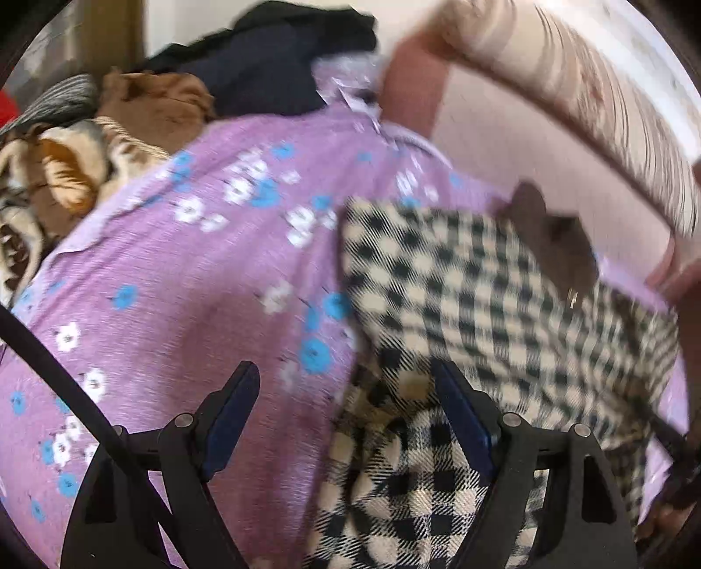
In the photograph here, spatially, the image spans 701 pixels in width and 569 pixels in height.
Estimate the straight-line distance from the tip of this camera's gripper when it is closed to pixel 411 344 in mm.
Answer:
40

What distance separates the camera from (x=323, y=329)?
0.565 feet

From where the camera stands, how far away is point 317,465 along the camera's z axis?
125mm

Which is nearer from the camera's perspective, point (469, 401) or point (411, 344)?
point (469, 401)

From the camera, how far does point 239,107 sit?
0.268m

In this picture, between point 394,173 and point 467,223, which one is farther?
point 394,173

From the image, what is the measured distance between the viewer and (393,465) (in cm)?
11.5

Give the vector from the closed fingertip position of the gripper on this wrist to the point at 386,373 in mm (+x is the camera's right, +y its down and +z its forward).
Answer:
(21, 9, 9)

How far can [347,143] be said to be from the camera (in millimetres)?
306

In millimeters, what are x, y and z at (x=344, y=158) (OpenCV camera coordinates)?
(-5, -156, 287)

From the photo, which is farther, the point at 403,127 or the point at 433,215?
the point at 403,127

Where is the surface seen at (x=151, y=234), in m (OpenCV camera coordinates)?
(-0.165, -0.049, 0.179)

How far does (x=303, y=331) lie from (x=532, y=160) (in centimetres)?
42.3

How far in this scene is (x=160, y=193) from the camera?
0.194m

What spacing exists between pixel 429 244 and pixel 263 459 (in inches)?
7.60

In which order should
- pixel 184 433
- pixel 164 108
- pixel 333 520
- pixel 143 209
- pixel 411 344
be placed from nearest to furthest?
1. pixel 184 433
2. pixel 333 520
3. pixel 411 344
4. pixel 143 209
5. pixel 164 108

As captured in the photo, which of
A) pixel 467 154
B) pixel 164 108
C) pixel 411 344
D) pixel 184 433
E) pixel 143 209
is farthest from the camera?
pixel 467 154

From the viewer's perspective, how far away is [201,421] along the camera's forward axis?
0.222 ft

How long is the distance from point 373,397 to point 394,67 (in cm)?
46.1

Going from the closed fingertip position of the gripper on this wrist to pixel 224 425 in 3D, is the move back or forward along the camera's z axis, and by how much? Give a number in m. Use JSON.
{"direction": "back", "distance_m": 0.058}

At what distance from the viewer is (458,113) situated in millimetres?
314

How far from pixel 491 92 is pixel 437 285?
13.38 inches

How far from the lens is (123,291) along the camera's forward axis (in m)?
0.152

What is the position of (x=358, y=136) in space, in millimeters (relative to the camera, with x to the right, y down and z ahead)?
(14, -217, 330)

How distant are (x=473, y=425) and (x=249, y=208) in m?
0.225

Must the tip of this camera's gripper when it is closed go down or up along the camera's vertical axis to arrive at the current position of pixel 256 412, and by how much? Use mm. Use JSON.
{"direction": "down", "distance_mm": 33}

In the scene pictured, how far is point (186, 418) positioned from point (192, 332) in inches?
3.89
